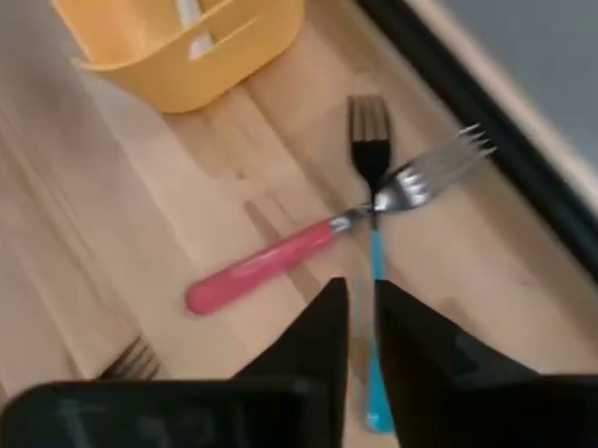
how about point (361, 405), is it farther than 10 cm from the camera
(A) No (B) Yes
(B) Yes
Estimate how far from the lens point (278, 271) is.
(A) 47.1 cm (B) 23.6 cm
(B) 23.6 cm
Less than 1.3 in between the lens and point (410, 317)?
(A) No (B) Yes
(A) No
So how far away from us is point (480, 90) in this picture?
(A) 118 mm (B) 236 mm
(B) 236 mm
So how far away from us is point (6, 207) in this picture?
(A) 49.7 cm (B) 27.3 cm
(B) 27.3 cm
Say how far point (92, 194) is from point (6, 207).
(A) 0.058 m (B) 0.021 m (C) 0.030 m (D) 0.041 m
(A) 0.058 m
